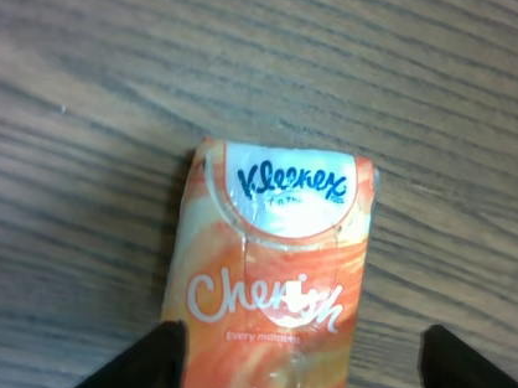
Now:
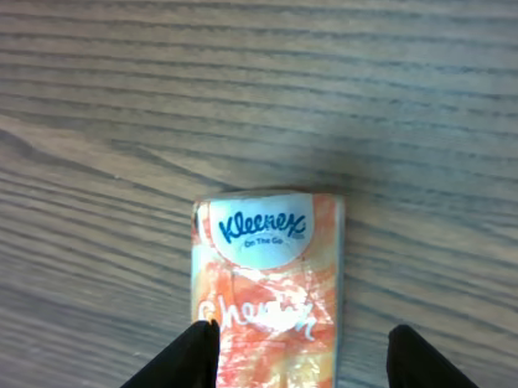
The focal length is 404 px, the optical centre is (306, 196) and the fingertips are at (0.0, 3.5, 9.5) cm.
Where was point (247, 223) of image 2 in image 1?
[277, 176]
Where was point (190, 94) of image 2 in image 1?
[189, 20]
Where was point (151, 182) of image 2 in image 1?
[120, 125]
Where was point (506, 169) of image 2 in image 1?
[499, 162]
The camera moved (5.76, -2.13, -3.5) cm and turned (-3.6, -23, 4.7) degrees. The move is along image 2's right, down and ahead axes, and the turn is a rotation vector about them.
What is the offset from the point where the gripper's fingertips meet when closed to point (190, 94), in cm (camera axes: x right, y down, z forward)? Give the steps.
Match in image 1: (189, 20)
Lens distortion: small
Corrected for the turn = (189, 20) rotated by (3.6, 23, -4.7) degrees = (339, 0)
Shift in x = 339 - 190 = 149 px
Pixels from centre = 339 - 306 = 33 px
Depth = (focal length * move right - pixels from centre * move ahead) / shift = (404 * 5.76 - 33 * (-3.5)) / 149 = (2327.04 - (-115.5)) / 149 = 2442.54 / 149 = 16.4 cm
Right of the camera = (x - centre x) * depth / focal length = (190 - 306) * 16.4 / 404 = -4.7 cm
Down from the camera = (y - centre y) * depth / focal length = (94 - 196) * 16.4 / 404 = -4.1 cm
From the fingertips = (right, down, depth) - fingertips = (-4.7, -4.1, 16.4) - (0.0, 3.5, 9.5) = (-4.7, -7.6, 6.9) cm
Is that point where the fingertips would close? no
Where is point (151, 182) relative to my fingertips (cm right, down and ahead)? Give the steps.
Match in image 1: (120, 125)
Lens distortion: small
Corrected for the turn = (120, 125) rotated by (3.6, 23, -4.7) degrees = (287, 114)
Shift in x = 287 - 151 = 136 px
Pixels from centre = 287 - 306 = -19 px
Depth = (focal length * move right - pixels from centre * move ahead) / shift = (404 * 5.76 - (-19) * (-3.5)) / 136 = (2327.04 - 66.5) / 136 = 2260.54 / 136 = 16.6 cm
Right of the camera = (x - centre x) * depth / focal length = (151 - 306) * 16.6 / 404 = -6.4 cm
Down from the camera = (y - centre y) * depth / focal length = (182 - 196) * 16.6 / 404 = -0.6 cm
From the fingertips = (right, down, depth) - fingertips = (-6.4, -0.6, 16.6) - (0.0, 3.5, 9.5) = (-6.4, -4.1, 7.1) cm
Is that point where the fingertips would close? no
